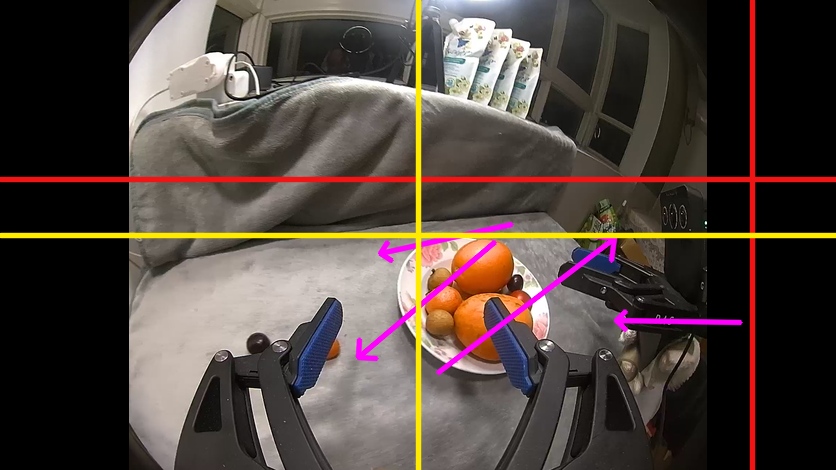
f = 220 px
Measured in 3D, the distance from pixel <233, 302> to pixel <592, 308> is 0.493 m.
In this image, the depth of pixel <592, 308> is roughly 0.263 m.
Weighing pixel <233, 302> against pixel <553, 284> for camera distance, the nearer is pixel <233, 302>.
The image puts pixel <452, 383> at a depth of 0.171 m.
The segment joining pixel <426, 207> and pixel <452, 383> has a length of 0.255 m.
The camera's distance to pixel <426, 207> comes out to 0.353 m.
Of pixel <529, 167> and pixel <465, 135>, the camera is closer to pixel <465, 135>.
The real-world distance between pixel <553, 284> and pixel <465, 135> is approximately 0.261 m.
